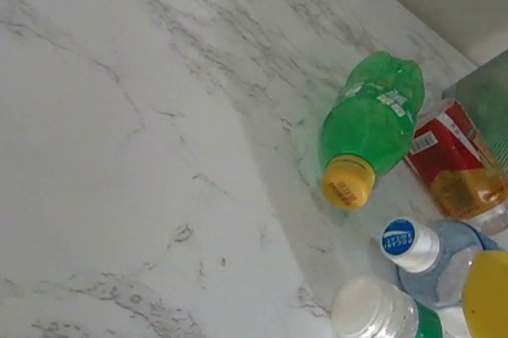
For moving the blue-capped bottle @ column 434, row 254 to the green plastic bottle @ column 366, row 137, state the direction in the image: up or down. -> Up
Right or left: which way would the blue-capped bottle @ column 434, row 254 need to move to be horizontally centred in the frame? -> Left
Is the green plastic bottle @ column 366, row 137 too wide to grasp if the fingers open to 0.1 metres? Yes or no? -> No
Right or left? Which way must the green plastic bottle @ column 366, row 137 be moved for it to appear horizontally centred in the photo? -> Left
